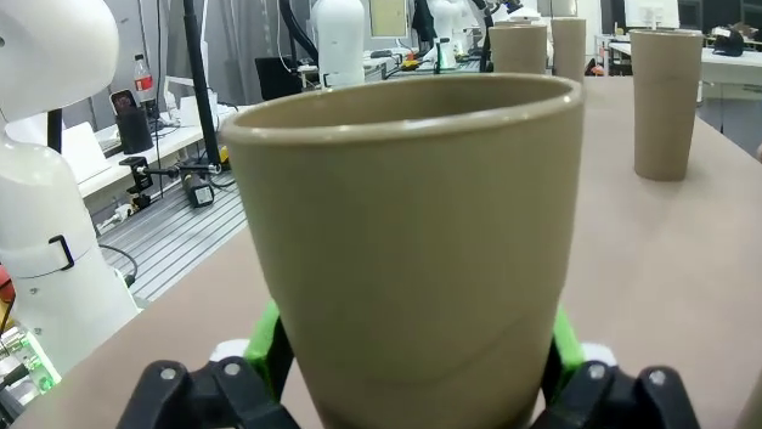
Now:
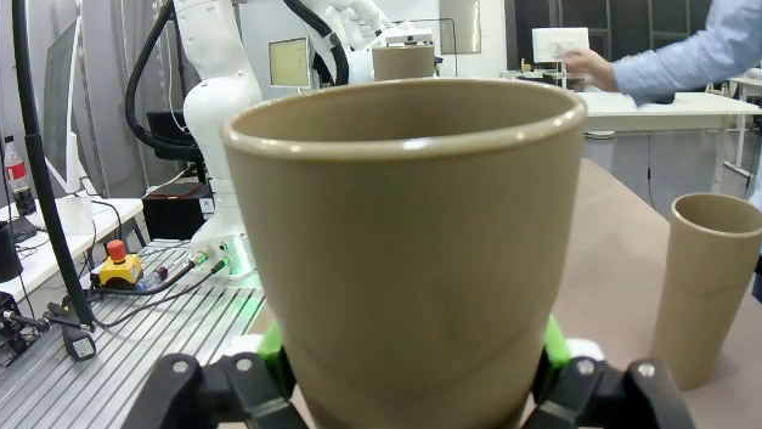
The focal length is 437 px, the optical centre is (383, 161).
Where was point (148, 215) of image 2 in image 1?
hidden
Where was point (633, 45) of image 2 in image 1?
[724, 16]
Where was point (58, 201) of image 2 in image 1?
[187, 98]
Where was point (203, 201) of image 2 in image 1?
hidden
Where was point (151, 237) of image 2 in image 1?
hidden
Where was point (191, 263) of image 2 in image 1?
hidden
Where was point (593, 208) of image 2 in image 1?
[630, 102]
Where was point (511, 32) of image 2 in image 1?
out of view
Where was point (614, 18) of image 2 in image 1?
out of view
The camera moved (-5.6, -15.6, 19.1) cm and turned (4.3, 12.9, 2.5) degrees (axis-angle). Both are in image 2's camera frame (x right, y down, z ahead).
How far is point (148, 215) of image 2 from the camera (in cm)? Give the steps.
Match in image 1: hidden, so can't triangulate
Depth: about 217.0 cm
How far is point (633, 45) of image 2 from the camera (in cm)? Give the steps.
Match in image 1: (724, 16)
Lens distortion: too large to triangulate
Depth: about 529.9 cm
